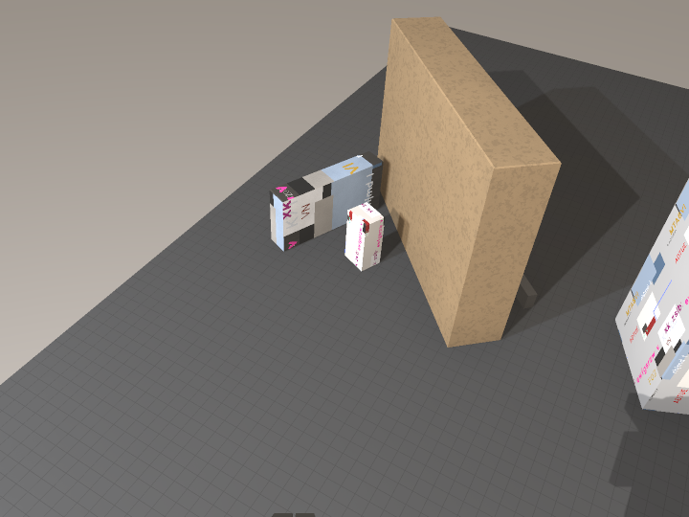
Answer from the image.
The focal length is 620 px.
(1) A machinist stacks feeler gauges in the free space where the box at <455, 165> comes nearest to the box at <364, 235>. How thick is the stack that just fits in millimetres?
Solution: 27 millimetres
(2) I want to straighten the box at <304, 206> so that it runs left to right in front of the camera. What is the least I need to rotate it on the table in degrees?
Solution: 38 deg
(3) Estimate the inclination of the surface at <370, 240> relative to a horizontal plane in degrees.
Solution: 90 deg
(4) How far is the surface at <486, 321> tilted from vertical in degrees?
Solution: 0 deg
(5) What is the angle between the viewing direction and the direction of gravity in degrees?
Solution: 47 deg
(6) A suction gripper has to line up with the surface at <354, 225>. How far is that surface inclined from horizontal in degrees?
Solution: 90 deg
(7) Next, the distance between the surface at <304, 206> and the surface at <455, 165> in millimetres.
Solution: 151 millimetres
